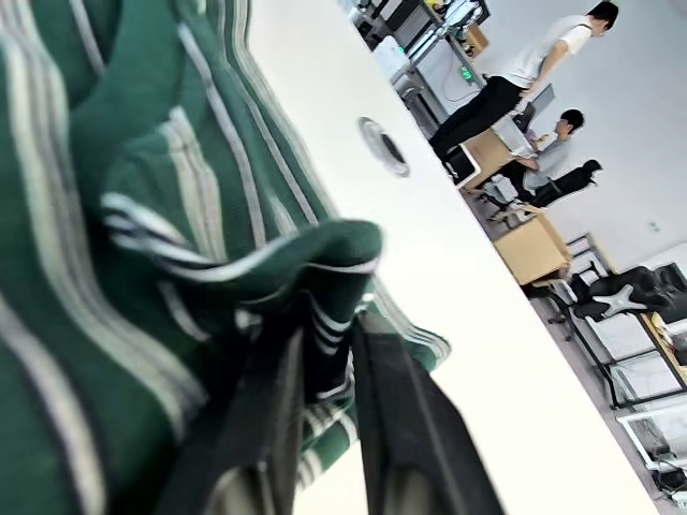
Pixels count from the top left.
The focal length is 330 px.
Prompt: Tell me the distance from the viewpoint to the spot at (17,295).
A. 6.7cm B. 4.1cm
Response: A

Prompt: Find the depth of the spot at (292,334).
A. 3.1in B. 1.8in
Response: A

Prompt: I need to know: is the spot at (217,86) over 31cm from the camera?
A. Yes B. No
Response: B

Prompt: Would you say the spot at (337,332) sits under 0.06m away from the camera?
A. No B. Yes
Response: A

